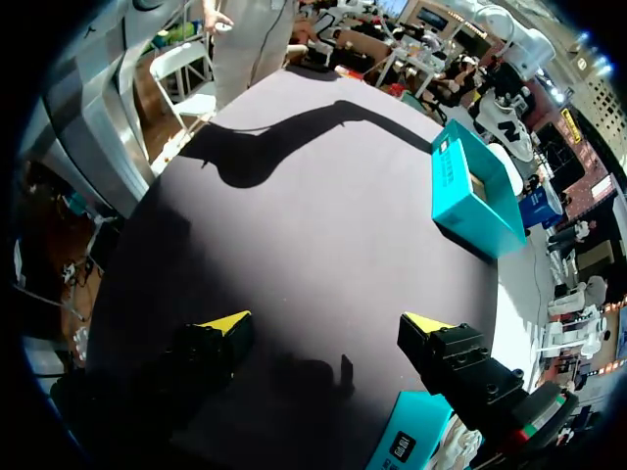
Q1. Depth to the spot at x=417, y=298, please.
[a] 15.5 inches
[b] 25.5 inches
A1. a

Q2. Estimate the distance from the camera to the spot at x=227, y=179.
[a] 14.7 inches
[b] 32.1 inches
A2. a

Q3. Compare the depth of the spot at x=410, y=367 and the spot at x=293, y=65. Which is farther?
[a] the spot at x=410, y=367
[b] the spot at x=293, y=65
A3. b

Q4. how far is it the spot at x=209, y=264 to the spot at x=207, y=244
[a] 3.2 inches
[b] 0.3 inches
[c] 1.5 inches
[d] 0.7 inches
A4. c

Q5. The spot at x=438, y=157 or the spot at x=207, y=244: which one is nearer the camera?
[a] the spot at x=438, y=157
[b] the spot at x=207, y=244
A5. b

